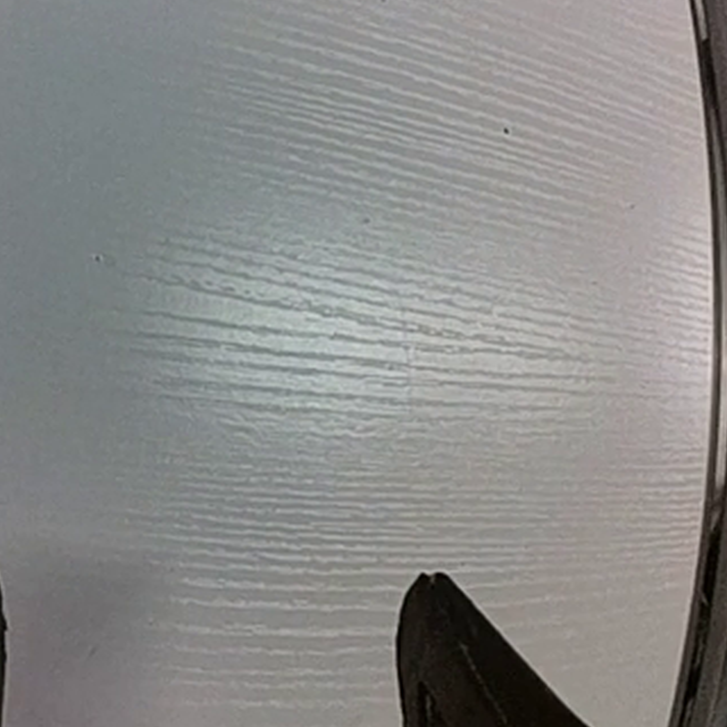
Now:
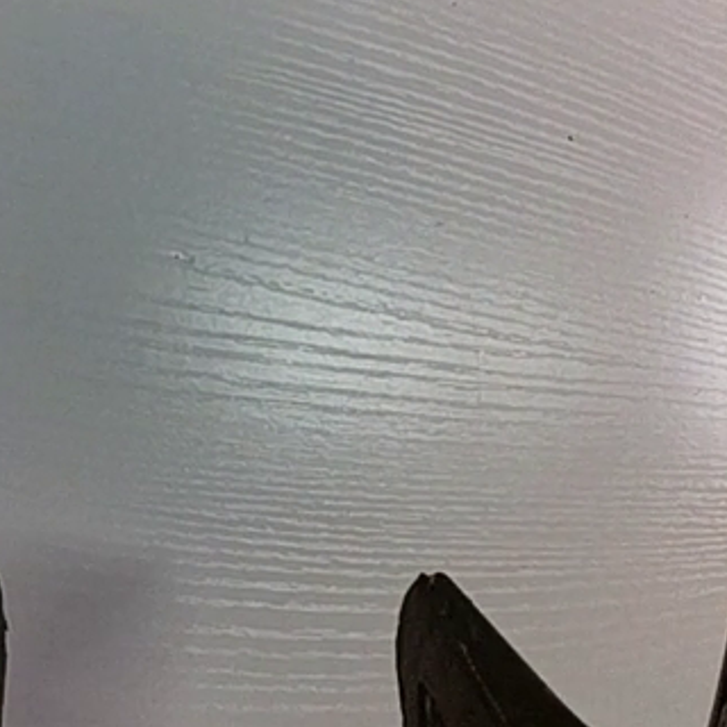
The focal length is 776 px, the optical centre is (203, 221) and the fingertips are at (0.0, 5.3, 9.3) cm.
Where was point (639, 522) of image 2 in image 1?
[587, 518]
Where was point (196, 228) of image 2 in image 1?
[117, 229]
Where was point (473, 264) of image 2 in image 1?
[402, 260]
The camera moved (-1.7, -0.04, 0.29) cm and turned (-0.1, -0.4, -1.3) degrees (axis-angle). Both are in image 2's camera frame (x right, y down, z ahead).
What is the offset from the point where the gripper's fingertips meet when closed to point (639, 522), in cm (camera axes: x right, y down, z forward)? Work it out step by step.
Same point in image 1: (587, 518)
Lens distortion: too large to triangulate
Estimated depth ≈ 18.3 cm
Right of the camera ≈ 12.3 cm
Down from the camera ≈ 8.5 cm
From the fingertips = (right, down, depth) − fingertips = (12.3, 8.5, 18.3) − (0.0, 5.3, 9.3) = (12.3, 3.2, 9.0) cm
If I closed now, would that point be between the fingertips? no
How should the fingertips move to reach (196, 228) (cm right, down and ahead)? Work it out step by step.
Same point in image 1: (117, 229)
Lens distortion: small
Corrected for the turn = (117, 229) rotated by (0.1, 0.4, 1.3) degrees = (122, 226)
Parallax in x = 122 − 196 = -74 px
Pixels from centre = 122 − 203 = -81 px
Depth = (focal length × move right − pixels from centre × move ahead) / parallax = (776 × (-1.7) − (-81) × 0.29) / (-74) = (-1319.2 − (-23.49)) / (-74) = -1295.71 / (-74) = 17.5 cm
Right of the camera = (x − centre x) × depth / focal length = (196 − 203) × 17.5 / 776 = -0.2 cm
Down from the camera = (y − centre y) × depth / focal length = (228 − 221) × 17.5 / 776 = 0.2 cm
From the fingertips = (right, down, depth) − fingertips = (-0.2, 0.2, 17.5) − (0.0, 5.3, 9.3) = (-0.2, -5.1, 8.2) cm
If I closed now, would that point be between the fingertips? no
